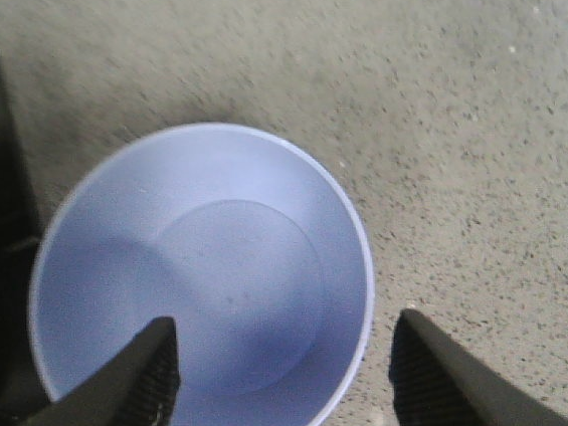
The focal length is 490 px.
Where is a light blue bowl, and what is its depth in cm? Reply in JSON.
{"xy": [212, 226], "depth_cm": 28.5}
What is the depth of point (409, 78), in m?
0.30
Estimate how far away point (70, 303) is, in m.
0.23
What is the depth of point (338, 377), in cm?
20.5
